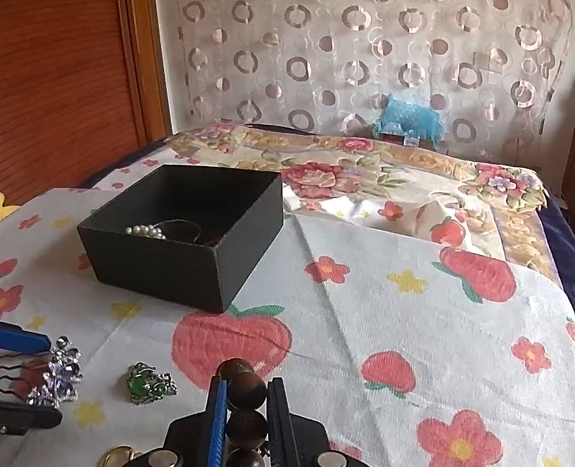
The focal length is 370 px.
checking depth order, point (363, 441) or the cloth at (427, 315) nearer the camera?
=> In the comparison between point (363, 441) and the cloth at (427, 315), the closer to the camera is point (363, 441).
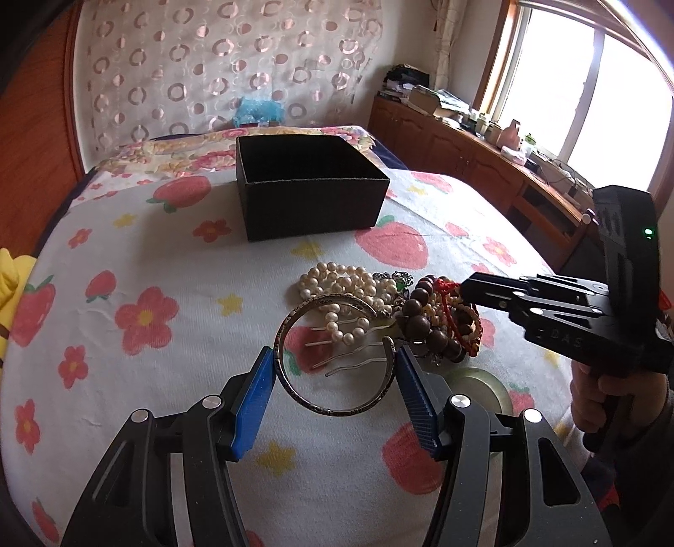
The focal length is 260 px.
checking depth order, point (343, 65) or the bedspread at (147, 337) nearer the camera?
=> In the comparison between point (343, 65) and the bedspread at (147, 337), the closer to the camera is the bedspread at (147, 337).
